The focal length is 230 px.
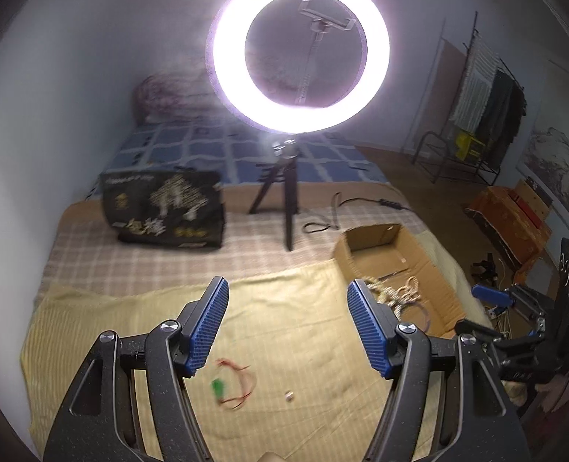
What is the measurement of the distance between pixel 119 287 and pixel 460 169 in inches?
121.90

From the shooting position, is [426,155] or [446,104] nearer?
[446,104]

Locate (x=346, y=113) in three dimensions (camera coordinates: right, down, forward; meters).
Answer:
(0.100, -0.189, 0.322)

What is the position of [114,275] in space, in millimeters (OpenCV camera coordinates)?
(-302, 81, 316)

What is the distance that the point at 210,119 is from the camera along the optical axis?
931mm

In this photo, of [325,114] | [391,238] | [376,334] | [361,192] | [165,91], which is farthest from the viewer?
[165,91]

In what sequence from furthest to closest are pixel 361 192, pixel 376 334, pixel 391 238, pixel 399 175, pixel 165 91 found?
pixel 399 175, pixel 165 91, pixel 361 192, pixel 391 238, pixel 376 334

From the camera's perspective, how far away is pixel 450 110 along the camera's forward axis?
51.27 inches

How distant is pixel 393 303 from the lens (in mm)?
357

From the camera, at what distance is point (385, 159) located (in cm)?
175.3

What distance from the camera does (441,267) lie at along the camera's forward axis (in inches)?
17.54

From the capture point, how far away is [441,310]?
1.130 feet

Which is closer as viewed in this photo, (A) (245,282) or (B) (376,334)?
(B) (376,334)

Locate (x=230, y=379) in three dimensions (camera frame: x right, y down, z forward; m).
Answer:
(-0.072, 0.199, 0.250)

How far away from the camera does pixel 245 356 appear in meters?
0.278

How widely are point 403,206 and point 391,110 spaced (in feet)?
4.970

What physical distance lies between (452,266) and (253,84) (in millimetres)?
575

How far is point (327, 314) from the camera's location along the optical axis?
344 mm

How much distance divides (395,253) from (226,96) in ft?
1.446

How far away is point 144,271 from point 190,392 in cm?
21.8

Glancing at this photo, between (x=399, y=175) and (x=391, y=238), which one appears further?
(x=399, y=175)

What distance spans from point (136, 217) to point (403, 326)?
1.343 ft

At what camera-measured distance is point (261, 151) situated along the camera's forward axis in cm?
75.1
